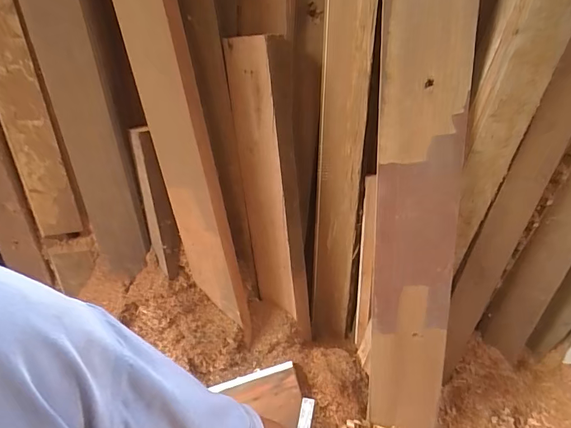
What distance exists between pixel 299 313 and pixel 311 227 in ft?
0.749

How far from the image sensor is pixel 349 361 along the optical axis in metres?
1.055

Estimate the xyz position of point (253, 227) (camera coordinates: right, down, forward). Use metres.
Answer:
(-0.075, 0.031, 0.950)

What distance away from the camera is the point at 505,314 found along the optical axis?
40.79 inches

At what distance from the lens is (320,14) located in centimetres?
83.0

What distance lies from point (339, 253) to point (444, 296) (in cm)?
29.3

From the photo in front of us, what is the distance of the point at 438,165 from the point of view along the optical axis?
0.769 meters

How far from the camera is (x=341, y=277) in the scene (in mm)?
1073

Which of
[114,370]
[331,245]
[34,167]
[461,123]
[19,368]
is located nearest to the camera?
[19,368]

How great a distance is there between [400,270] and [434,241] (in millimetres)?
93

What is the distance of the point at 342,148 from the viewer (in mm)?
904

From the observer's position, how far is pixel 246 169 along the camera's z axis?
0.876 m

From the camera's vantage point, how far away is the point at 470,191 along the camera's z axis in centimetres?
80.3

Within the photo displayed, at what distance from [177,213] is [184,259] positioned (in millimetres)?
129

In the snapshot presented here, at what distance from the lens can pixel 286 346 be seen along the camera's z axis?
40.41 inches

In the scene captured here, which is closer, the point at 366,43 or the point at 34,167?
the point at 366,43

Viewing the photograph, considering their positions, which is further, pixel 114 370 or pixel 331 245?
pixel 331 245

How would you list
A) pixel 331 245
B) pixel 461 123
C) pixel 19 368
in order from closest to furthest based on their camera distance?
pixel 19 368, pixel 461 123, pixel 331 245

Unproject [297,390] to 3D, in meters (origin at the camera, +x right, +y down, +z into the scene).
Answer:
(0.030, 0.421, 0.961)

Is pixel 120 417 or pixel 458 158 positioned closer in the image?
pixel 120 417

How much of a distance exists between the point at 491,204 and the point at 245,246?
1.826 feet

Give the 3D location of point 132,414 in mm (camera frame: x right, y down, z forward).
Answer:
(-95, 124, 254)

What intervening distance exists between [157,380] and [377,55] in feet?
2.410
